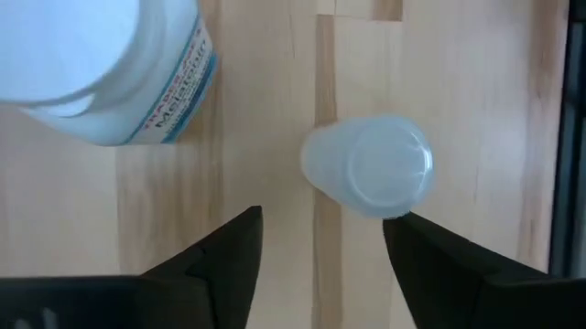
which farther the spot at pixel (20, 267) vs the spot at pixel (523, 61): the spot at pixel (523, 61)
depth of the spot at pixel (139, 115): 8 cm
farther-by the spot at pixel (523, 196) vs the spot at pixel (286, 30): 3 cm
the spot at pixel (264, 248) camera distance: 14 cm
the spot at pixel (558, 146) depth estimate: 17 cm
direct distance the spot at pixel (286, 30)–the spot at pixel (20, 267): 16 cm
